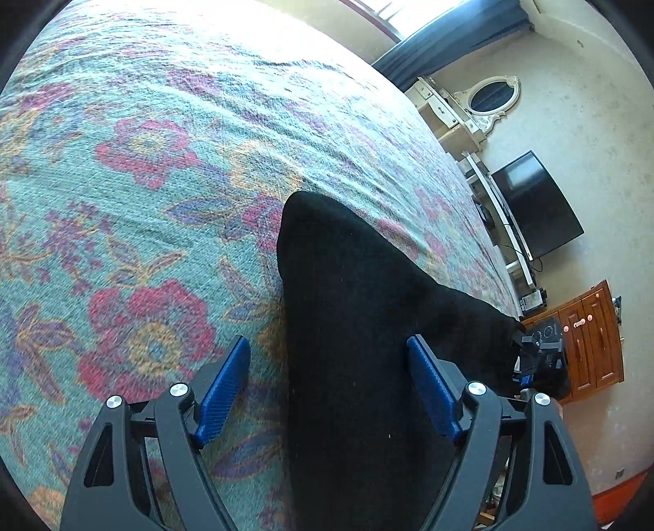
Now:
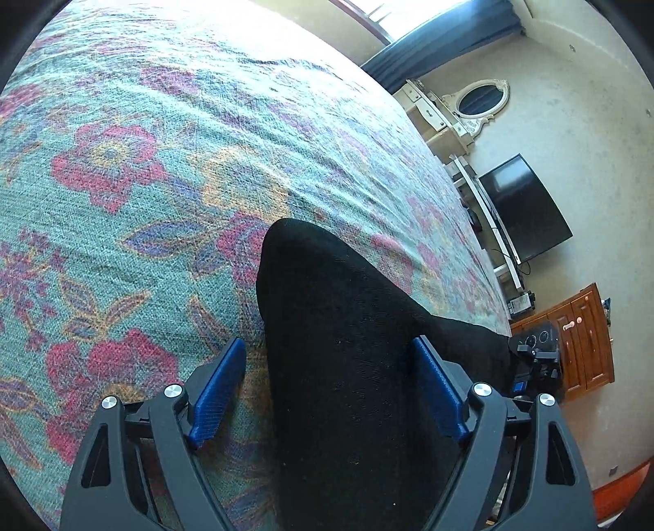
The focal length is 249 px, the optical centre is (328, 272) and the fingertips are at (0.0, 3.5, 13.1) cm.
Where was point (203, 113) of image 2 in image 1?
[226, 111]
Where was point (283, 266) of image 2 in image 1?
[301, 235]
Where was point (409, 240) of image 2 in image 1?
[415, 227]
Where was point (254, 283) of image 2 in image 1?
[273, 250]
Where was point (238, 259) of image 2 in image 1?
[261, 231]
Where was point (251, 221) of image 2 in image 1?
[271, 201]
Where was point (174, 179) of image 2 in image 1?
[206, 165]
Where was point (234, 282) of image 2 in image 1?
[257, 248]
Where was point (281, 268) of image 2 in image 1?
[299, 236]
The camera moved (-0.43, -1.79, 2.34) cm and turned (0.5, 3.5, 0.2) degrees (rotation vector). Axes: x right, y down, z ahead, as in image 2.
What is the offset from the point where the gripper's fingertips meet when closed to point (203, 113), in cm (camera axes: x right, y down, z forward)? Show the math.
In image 1: (226, 111)
Lens distortion: too large to triangulate
Estimated depth ≈ 14.7 cm
Right of the camera ≈ -9.7 cm
Down from the camera ≈ -12.4 cm
From the fingertips = (right, down, depth) - fingertips = (-9.7, -12.4, 14.7) - (0.0, 3.5, 13.1) = (-9.7, -15.9, 1.6) cm
Is that point where the fingertips would close? no
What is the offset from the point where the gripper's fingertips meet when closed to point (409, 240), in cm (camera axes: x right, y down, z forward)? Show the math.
In image 1: (415, 227)
Lens distortion: too large to triangulate
Estimated depth ≈ 29.1 cm
Right of the camera ≈ 9.9 cm
Down from the camera ≈ -3.8 cm
From the fingertips = (right, down, depth) - fingertips = (9.9, -3.8, 29.1) - (0.0, 3.5, 13.1) = (9.9, -7.3, 16.0) cm
Is that point where the fingertips would close? no
